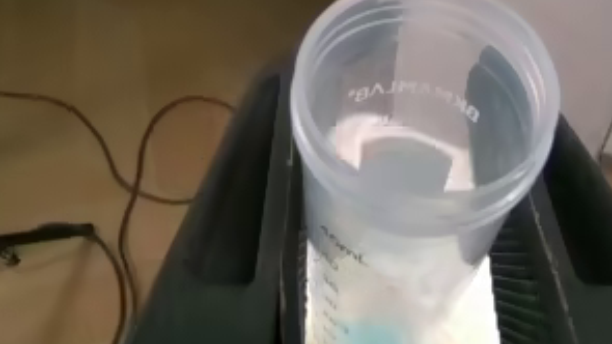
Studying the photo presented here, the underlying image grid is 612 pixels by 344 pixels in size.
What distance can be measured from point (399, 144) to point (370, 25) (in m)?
0.022

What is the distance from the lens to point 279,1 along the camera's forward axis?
1628 mm

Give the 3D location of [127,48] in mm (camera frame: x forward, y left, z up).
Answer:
(1552, 415, 289)

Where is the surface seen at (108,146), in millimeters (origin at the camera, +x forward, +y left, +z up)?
(1364, 396, 55)

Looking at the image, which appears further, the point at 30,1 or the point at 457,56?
the point at 30,1

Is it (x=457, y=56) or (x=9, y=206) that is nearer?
(x=457, y=56)

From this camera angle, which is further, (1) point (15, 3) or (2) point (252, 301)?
(1) point (15, 3)

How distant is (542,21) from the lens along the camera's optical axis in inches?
38.89

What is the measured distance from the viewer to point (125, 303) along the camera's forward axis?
43.99 inches

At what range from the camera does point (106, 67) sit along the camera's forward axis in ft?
4.985

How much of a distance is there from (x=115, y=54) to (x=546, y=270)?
5.118ft

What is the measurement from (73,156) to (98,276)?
312 mm

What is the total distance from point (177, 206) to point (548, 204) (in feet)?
3.924

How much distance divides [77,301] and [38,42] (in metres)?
0.745

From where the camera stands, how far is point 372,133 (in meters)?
0.111

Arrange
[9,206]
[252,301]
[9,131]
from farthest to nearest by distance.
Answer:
[9,131], [9,206], [252,301]

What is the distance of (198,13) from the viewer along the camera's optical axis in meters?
1.620

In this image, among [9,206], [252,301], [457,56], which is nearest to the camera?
[252,301]

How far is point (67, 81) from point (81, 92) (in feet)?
0.190

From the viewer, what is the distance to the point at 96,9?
65.08 inches

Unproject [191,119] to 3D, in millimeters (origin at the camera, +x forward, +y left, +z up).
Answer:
(1393, 235, 112)

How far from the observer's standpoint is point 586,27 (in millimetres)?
984

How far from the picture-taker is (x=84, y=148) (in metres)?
1.364
